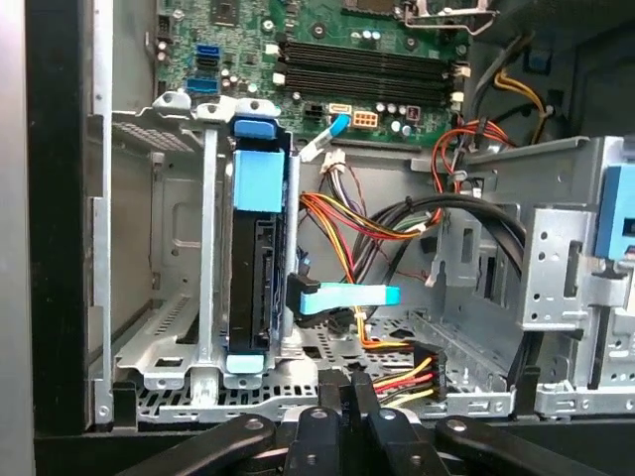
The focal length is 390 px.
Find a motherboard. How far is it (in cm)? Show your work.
Pixel: (324, 59)
Opposite edges: (157, 62), (452, 75)
Apparent size = sqrt((452 - 157)^2 + (75 - 62)^2) = 295 px
Real size ≈ 23.0 cm
Distance = focal length * real size / apparent size = 390 * 23.0 / 295 = 30.4 cm
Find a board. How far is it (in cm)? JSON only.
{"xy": [243, 39], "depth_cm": 29.9}
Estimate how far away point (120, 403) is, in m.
0.17
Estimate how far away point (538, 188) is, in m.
0.24
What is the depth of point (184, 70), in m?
0.30
